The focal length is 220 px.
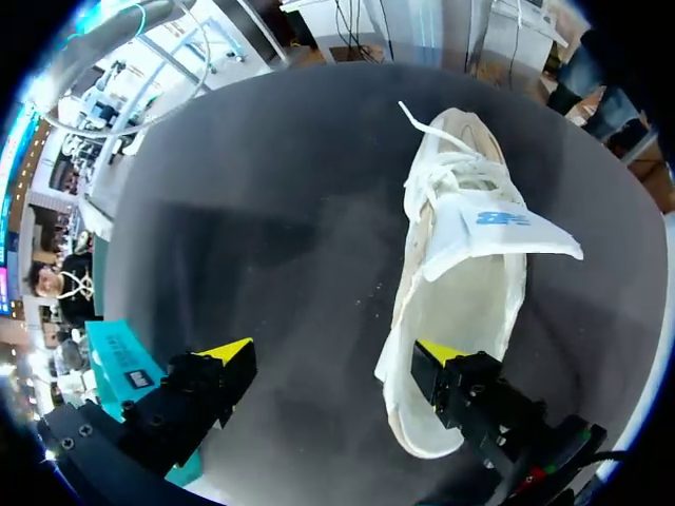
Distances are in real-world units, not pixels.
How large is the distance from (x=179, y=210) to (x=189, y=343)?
0.235m

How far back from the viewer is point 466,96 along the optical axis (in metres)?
0.203

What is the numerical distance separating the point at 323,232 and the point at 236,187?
0.511 ft

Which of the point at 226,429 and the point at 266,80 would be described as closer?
the point at 226,429

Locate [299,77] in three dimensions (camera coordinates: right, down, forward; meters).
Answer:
(-0.062, -0.309, 0.286)

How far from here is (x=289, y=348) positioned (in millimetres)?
238

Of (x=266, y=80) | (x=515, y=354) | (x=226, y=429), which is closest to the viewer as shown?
(x=515, y=354)

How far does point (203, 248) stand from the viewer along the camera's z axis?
0.296 m

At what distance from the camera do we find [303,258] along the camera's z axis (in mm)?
244

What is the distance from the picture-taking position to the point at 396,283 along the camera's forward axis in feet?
0.696

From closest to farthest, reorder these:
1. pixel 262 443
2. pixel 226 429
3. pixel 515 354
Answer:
pixel 515 354
pixel 262 443
pixel 226 429

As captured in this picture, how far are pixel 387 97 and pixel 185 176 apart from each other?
1.242 ft

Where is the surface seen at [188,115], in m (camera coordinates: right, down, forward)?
(-0.374, -0.363, 0.387)

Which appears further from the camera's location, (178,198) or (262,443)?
(178,198)

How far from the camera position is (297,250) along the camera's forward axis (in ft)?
0.810

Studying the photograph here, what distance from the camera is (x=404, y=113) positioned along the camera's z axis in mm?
227

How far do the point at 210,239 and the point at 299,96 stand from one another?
0.259m

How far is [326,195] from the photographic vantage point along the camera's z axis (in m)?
0.244

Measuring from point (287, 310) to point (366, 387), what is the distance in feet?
0.401

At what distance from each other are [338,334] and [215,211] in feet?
0.809

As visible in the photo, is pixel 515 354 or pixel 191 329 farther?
pixel 191 329

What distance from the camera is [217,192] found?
300mm

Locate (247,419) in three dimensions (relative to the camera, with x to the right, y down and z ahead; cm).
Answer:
(-12.9, 23.6, 24.6)
